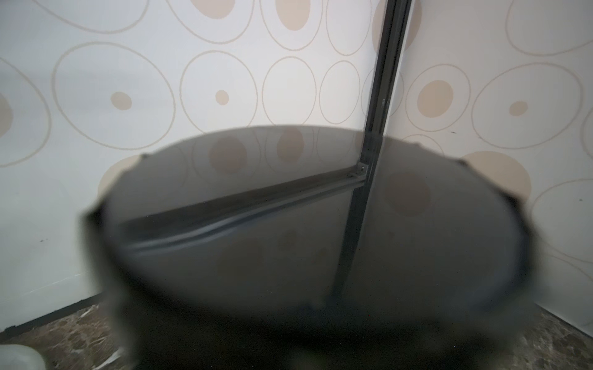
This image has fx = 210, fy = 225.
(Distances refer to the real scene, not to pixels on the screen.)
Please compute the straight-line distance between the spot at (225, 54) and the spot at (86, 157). About 19.4 centimeters
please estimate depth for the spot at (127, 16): About 20.5 centimeters
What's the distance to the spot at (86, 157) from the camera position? About 22.8 centimeters
